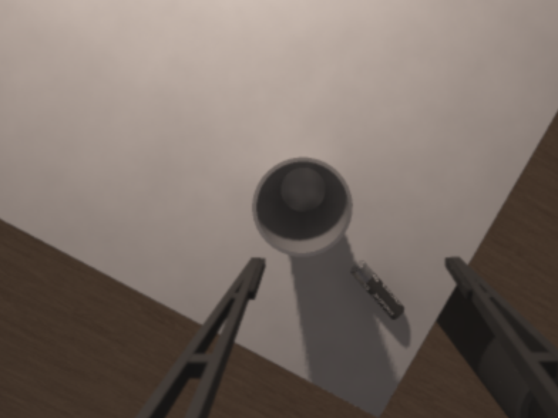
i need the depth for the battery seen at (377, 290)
around 0.365 metres
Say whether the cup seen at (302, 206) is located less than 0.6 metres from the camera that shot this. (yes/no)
yes
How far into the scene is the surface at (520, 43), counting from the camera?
around 0.326 metres
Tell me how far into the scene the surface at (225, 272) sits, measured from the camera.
around 0.392 metres
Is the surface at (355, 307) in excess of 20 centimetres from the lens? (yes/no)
yes
